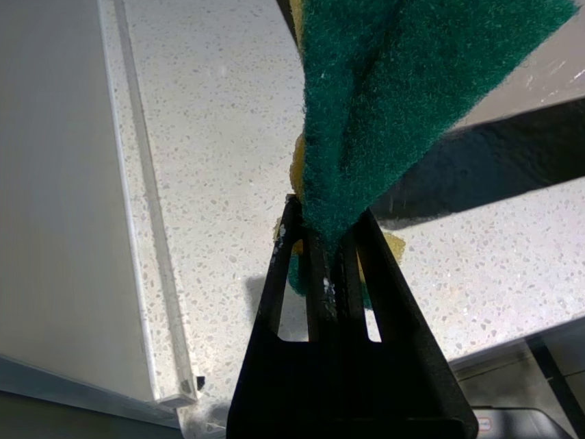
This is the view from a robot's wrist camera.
[request] Checking: how far is the spot at pixel <479, 244> from my camera right now, in metres?
[reply] 0.330
[request] Checking: how far is the spot at pixel <501, 232> from my camera right now, in metres?
[reply] 0.333
[request] Checking: how far is the spot at pixel <165, 244> from my camera right now, in metres?
[reply] 0.333
[request] Checking: how far is the spot at pixel <213, 176> from my camera right now, in metres?
[reply] 0.363
